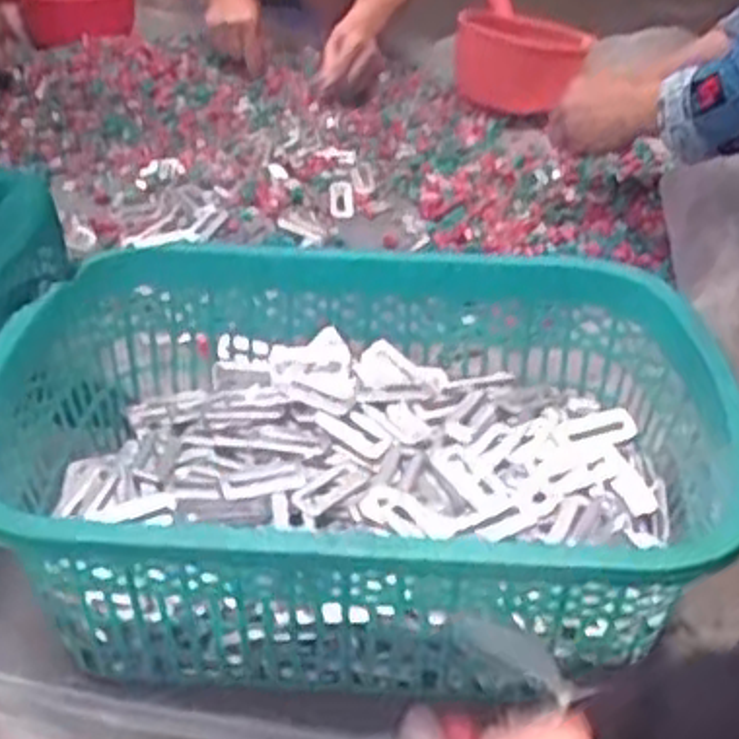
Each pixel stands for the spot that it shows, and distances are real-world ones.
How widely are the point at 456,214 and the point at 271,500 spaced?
67.3cm

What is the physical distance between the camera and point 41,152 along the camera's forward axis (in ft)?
4.836

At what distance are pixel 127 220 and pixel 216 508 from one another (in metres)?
0.624

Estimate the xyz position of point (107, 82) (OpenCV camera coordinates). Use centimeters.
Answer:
(-37.2, -40.5, 166.0)

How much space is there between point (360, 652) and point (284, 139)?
0.956 metres

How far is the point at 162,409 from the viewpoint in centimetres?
87.5

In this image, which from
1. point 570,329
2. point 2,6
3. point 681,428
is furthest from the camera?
point 2,6

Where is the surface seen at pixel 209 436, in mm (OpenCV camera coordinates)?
(-117, 49, 835)

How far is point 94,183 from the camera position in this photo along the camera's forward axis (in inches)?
55.41

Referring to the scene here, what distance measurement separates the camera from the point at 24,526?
23.36 inches

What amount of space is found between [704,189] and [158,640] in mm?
835

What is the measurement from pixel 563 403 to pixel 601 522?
0.478 feet

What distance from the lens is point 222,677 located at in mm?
701

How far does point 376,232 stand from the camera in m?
1.339

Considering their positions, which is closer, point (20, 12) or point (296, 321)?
point (296, 321)

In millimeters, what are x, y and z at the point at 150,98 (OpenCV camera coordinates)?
(-304, -375, 1623)

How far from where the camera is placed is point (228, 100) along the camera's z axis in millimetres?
1678

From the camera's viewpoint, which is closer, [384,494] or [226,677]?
[226,677]

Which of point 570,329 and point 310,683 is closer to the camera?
point 310,683

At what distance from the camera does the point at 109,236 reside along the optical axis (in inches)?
50.30

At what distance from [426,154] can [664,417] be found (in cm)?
79.9

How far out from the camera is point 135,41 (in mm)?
1767

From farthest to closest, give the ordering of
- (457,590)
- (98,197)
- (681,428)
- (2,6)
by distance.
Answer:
(2,6), (98,197), (681,428), (457,590)
